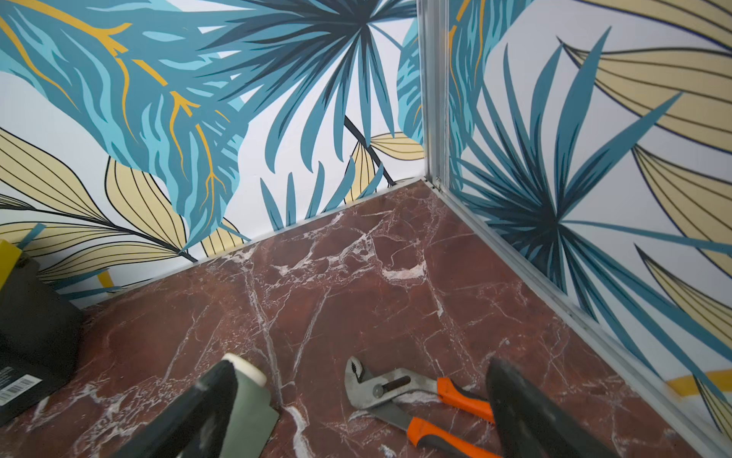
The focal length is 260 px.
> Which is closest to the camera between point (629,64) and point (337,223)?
point (629,64)
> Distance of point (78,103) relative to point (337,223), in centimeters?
39.9
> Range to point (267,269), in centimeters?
43.6
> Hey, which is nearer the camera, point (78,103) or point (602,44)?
point (602,44)
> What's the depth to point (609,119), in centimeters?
24.1
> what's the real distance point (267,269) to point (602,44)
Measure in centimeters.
47.9
